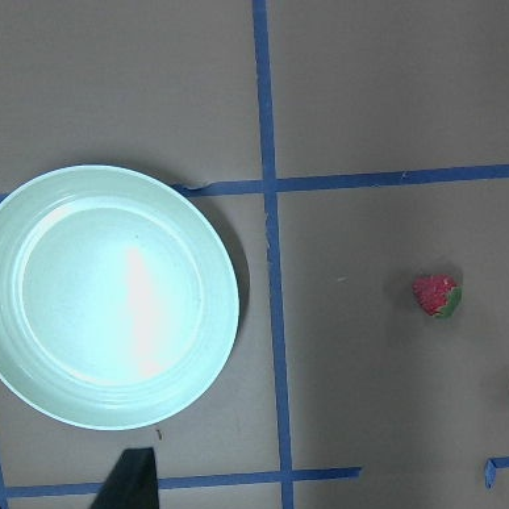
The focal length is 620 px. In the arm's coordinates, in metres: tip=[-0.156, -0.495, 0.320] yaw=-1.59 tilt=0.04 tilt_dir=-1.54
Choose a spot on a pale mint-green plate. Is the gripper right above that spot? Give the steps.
Pale mint-green plate: at (103, 295)
Where the gripper would land: (305, 279)
Offset right in the image ~ -0.154 m
Offset up in the image ~ -0.009 m
Image right, in the arm's axes = (cos(yaw), sin(yaw)) = (cos(-1.59), sin(-1.59)) = (-0.019, -1.000)
Image up, in the arm's axes = (-sin(yaw), cos(yaw)) = (1.000, -0.019)
Move = offset right * image right + offset up * image up = -0.154 * (-0.019, -1.000) + (-0.009) * (1.000, -0.019) = (-0.006, 0.154) m
Target = tip + move = (-0.156, -0.495) + (-0.006, 0.154) = (-0.162, -0.341) m
Distance to move = sqrt((-0.006)**2 + 0.154**2) = 0.154 m
Lined up (within 0.02 m)? 0.154 >= 0.02, so no
